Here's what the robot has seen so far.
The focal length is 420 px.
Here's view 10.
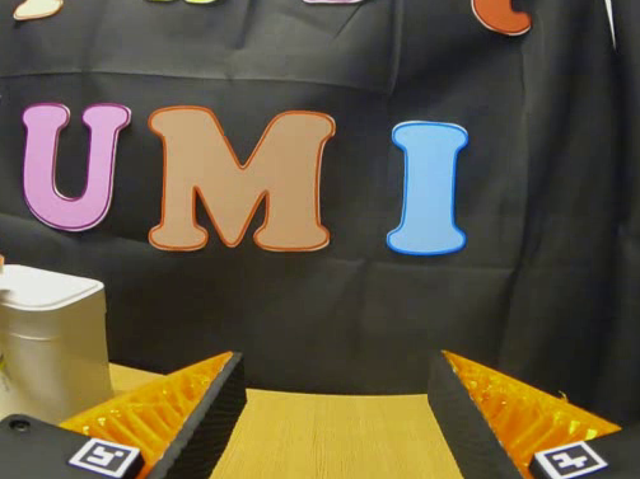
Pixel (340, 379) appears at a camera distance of 0.828 meters.
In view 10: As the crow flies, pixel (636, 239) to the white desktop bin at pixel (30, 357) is 1.114 meters.
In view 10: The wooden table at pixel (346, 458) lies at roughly 0.564 meters from the camera.
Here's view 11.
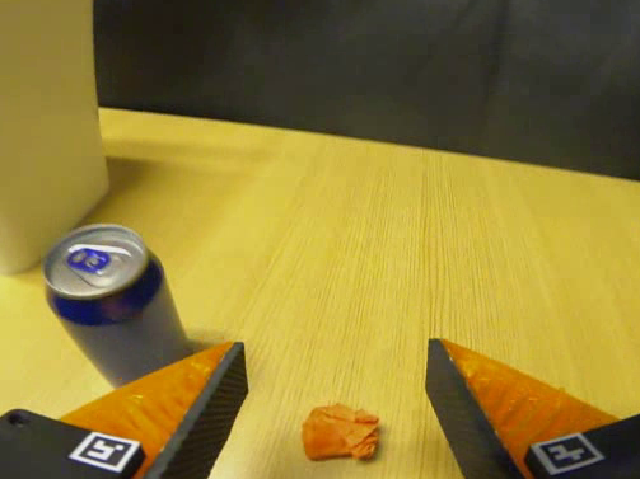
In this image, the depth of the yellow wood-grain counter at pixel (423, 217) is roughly 0.385 meters.
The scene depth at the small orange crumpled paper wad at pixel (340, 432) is 0.193 meters.
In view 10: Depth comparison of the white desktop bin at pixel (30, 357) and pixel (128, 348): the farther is pixel (128, 348).
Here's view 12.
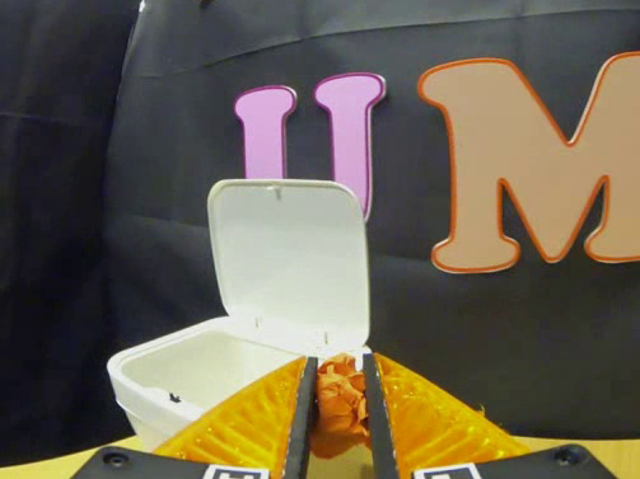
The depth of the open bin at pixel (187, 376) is 0.405 meters.
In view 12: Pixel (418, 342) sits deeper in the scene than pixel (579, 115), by 0.182 meters.
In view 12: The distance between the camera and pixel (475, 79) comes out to 0.476 meters.
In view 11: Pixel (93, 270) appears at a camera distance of 0.153 meters.
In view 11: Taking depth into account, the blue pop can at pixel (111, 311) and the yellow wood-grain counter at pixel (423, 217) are 0.301 meters apart.
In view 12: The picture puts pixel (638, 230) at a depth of 0.411 meters.
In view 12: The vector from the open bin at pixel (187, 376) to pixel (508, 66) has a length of 0.558 meters.
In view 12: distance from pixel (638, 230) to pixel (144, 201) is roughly 0.919 meters
